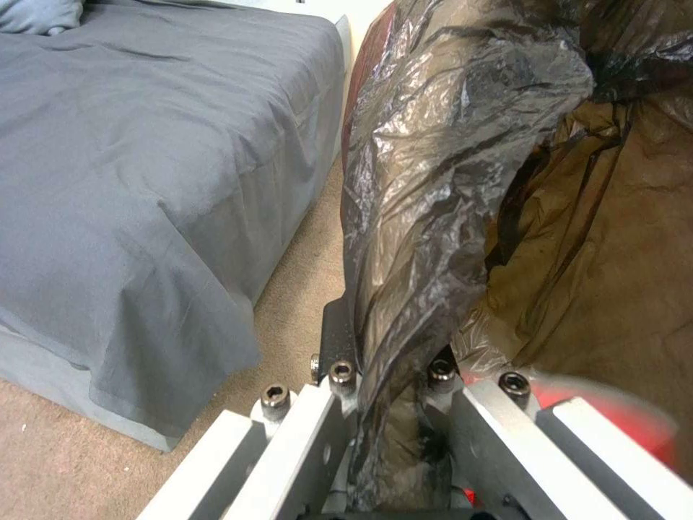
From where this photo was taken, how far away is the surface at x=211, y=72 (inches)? Maybe 22.3 inches.
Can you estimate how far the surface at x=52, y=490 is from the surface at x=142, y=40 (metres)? Straight line: 0.577 metres.
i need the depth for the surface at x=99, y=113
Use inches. 18.4 inches.
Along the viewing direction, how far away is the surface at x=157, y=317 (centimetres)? It's about 33.8 centimetres away.
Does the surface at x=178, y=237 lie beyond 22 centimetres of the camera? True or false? True.
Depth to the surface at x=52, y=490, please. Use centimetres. It's about 47.3 centimetres away.
